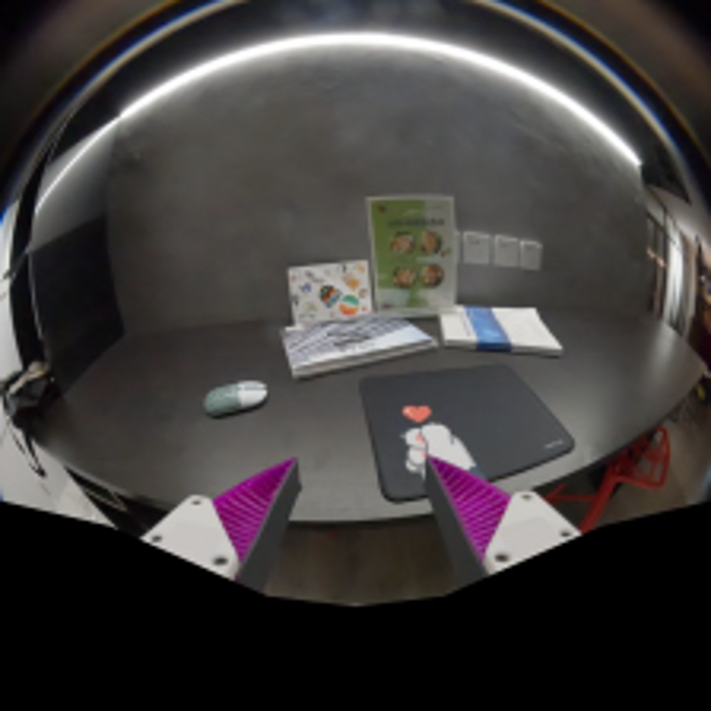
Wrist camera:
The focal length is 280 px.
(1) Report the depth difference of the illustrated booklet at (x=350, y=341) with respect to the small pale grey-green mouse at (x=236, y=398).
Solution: 7.5 inches.
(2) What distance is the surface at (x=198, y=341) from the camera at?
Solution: 26.1 inches.
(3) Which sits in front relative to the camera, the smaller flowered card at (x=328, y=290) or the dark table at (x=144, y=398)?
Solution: The dark table.
